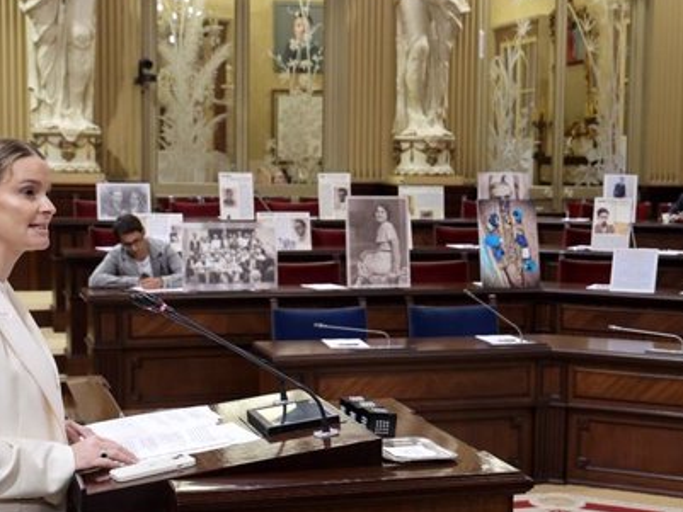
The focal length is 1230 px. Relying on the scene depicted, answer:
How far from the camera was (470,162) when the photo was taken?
12.6 metres

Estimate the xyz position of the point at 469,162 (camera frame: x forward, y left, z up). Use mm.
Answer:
(12554, -1306, 957)

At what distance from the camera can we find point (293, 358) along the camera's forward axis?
5.48m

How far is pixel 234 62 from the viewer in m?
12.3

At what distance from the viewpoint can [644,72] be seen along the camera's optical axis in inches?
529

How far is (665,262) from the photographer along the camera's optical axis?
8585mm

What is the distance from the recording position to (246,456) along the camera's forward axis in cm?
240

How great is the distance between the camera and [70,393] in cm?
331

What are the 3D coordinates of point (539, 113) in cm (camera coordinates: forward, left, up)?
(1335, -215, 156)

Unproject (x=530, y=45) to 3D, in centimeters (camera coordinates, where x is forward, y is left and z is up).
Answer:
(1327, -204, 228)

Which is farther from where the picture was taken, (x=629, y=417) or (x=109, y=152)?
(x=109, y=152)

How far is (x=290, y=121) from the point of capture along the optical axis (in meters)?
12.5

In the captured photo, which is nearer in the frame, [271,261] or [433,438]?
[433,438]

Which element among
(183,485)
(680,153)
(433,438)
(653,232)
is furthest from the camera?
(680,153)

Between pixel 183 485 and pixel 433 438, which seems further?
pixel 433 438

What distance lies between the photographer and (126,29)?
456 inches

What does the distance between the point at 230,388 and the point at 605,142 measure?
7.77 meters

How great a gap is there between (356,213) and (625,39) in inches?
300

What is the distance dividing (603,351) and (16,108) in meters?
6.87

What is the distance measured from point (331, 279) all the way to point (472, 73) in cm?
565

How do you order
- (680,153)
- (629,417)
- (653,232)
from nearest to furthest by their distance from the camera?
(629,417)
(653,232)
(680,153)

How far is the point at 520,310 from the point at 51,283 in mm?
4666

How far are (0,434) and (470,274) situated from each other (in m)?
6.82
